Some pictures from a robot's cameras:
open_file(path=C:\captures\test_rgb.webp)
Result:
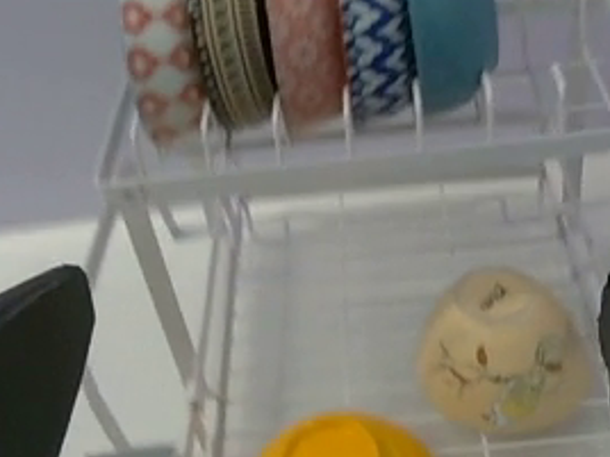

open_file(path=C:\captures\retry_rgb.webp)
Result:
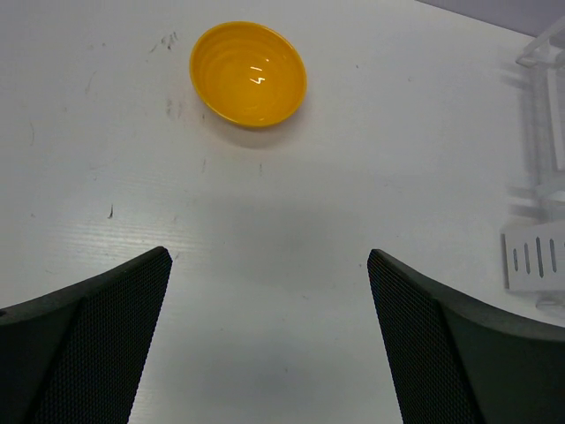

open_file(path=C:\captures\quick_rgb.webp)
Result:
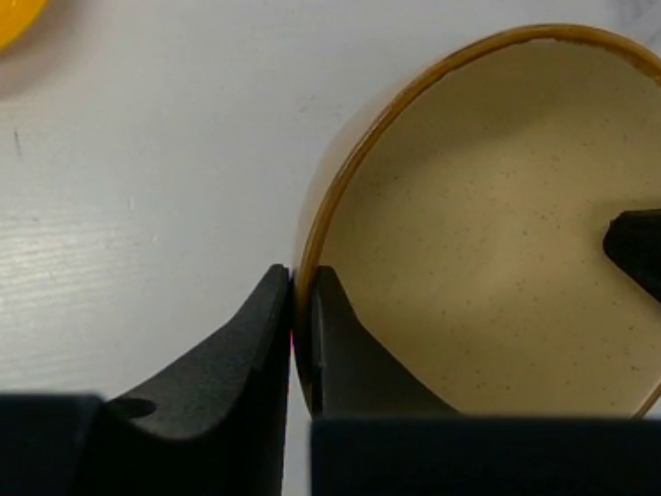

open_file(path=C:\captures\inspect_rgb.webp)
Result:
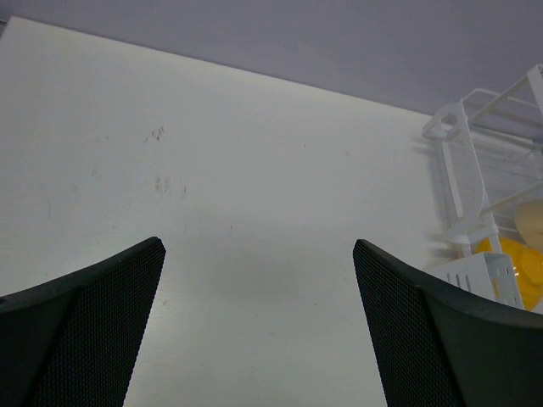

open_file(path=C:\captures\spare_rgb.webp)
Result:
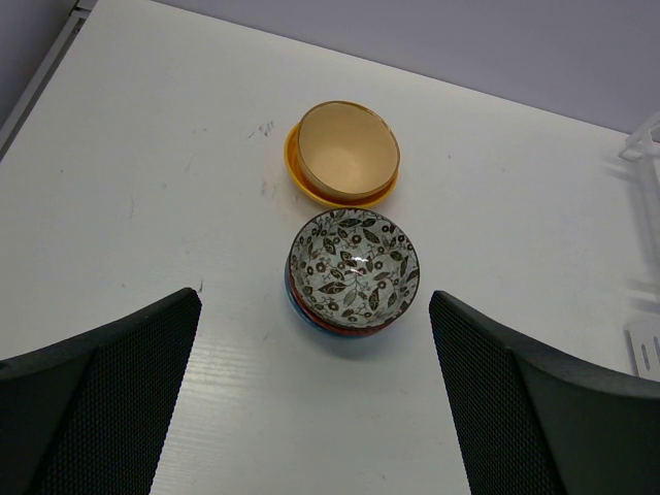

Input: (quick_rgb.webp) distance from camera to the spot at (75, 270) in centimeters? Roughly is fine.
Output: 38
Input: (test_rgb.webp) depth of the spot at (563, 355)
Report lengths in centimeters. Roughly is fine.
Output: 55
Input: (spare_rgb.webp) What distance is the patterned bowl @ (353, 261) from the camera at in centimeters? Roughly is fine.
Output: 40
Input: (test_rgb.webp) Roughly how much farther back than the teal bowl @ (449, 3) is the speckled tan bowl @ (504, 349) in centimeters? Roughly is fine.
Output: 10
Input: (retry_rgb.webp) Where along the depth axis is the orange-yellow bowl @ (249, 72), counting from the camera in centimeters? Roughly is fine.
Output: 40
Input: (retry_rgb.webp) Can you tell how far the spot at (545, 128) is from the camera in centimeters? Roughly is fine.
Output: 52
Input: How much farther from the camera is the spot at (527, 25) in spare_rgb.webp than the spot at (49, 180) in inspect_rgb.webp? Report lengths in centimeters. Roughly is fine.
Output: 8
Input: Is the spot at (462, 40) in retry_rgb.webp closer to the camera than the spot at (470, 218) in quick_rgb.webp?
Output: nope
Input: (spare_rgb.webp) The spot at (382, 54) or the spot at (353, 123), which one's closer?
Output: spot at (353, 123)
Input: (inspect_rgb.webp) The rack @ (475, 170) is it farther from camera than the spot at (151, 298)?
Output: yep
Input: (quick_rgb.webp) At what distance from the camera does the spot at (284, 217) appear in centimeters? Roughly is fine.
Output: 41
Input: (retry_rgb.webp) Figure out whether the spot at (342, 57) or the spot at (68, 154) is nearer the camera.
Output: spot at (68, 154)
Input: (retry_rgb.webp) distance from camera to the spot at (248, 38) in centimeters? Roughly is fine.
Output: 39
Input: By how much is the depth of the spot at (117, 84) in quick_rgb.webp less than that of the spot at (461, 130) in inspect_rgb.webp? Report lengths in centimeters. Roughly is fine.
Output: 18
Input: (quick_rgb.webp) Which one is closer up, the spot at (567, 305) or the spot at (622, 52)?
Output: spot at (622, 52)
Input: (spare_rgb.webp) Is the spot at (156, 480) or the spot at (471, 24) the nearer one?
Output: spot at (156, 480)
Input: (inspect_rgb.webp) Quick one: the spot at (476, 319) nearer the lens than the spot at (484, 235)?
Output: yep
